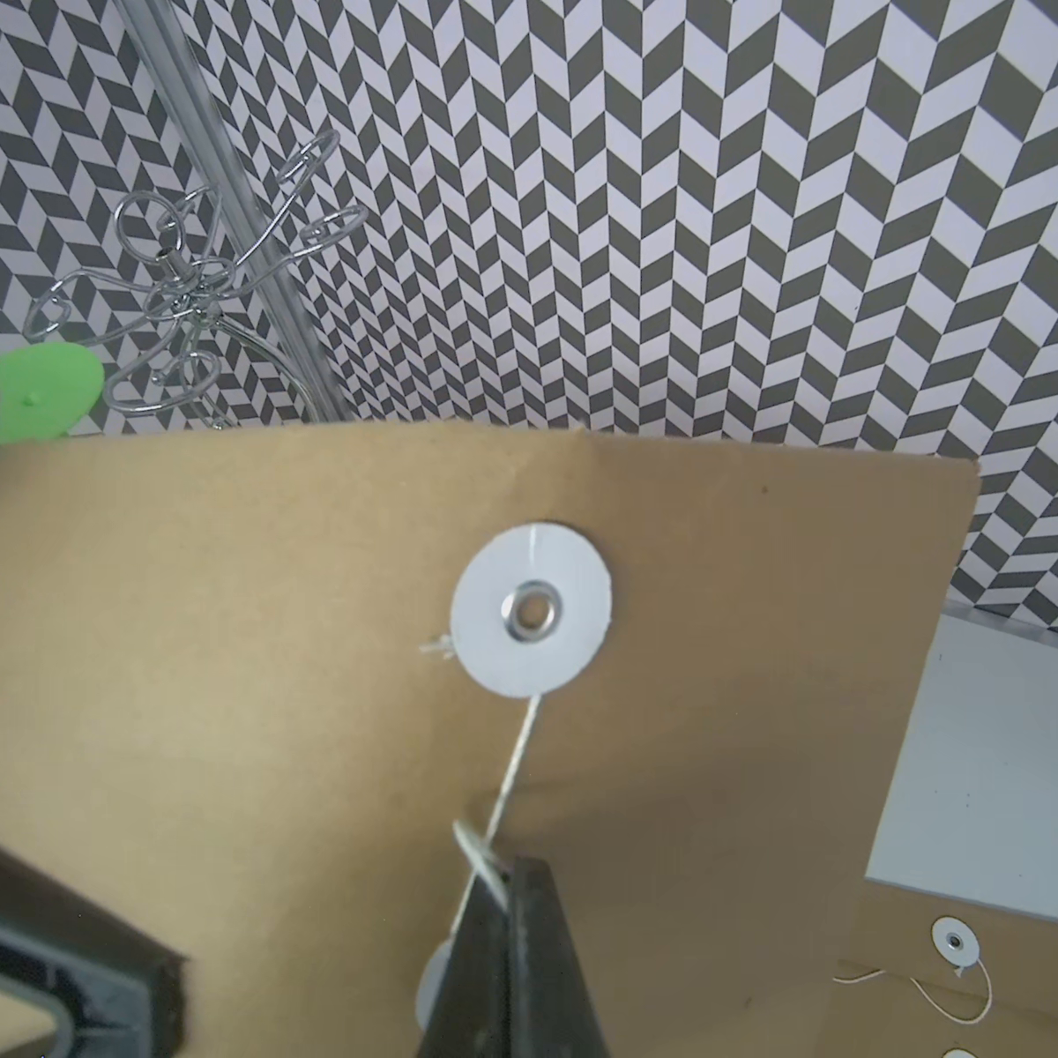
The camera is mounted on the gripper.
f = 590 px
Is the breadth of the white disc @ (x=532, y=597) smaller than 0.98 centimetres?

No

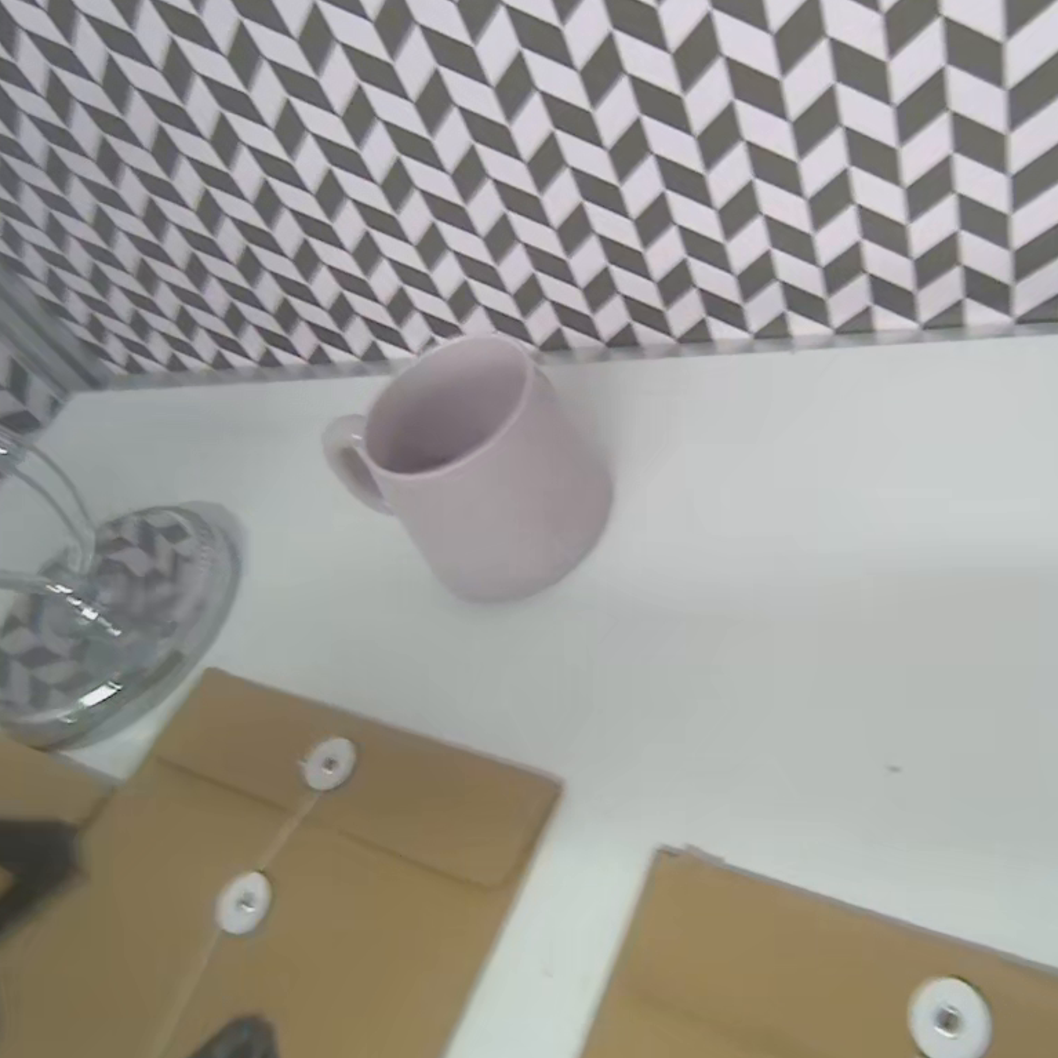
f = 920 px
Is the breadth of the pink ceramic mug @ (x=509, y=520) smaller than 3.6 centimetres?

No

